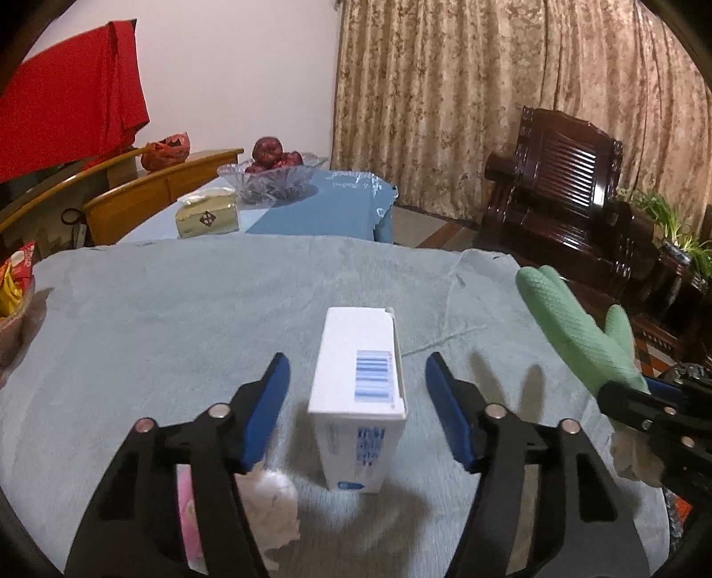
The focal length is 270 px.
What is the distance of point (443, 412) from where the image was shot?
89 millimetres

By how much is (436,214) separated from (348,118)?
1.140 m

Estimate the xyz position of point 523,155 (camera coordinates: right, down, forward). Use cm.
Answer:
(98.8, -81.6, 127.1)

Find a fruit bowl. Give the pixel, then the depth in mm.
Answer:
[267,174], 497 mm

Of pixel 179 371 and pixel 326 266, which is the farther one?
pixel 326 266

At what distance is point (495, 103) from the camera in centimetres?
136.1

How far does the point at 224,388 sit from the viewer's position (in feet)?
0.644

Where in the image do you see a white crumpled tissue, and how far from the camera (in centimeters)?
(272, 503), 10.5 centimeters

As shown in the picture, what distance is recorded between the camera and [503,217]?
1.037 m

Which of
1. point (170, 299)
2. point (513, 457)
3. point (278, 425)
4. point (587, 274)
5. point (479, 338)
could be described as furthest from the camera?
point (587, 274)

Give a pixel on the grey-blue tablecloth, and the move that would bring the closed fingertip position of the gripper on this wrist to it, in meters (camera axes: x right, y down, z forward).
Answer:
(178,303), offset (-0.216, -0.022, 0.149)

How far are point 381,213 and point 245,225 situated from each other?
46.6 cm

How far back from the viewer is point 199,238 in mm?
400

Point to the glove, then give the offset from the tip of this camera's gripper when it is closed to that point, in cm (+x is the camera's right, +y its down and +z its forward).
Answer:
(574,329), offset (11.1, -1.5, -2.3)

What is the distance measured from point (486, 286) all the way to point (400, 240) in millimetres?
1323

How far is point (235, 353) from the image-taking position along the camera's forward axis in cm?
22.8

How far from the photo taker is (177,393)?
18.5 cm

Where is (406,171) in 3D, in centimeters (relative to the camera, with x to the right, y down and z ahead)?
(37.7, -95.7, 201.3)

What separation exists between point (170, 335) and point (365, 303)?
0.704 ft

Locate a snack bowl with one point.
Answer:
(14, 294)

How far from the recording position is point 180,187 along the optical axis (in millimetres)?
965

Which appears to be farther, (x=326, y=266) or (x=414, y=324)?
(x=326, y=266)
